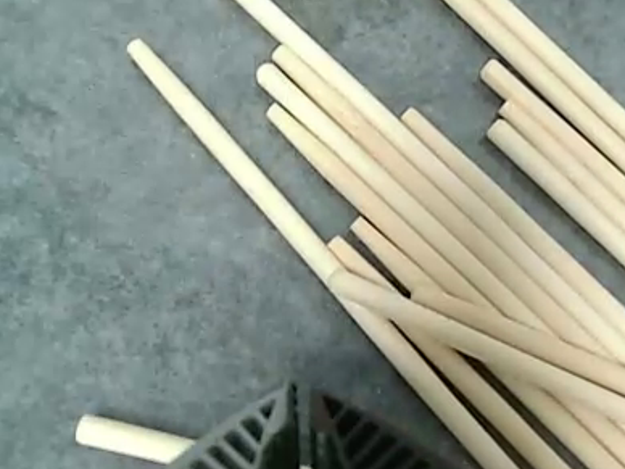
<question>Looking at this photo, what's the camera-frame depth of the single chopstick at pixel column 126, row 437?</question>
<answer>Somewhere near 14.2 cm.</answer>
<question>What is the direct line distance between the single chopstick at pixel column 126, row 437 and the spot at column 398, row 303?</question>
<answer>I get 6.1 cm.</answer>
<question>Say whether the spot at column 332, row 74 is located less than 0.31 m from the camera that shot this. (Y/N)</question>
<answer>Y.</answer>
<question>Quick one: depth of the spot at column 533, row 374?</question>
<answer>Maybe 15.5 cm.</answer>
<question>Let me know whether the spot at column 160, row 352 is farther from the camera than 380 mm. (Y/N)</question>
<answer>N.</answer>
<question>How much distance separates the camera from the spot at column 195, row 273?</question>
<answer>Close to 15.7 cm.</answer>
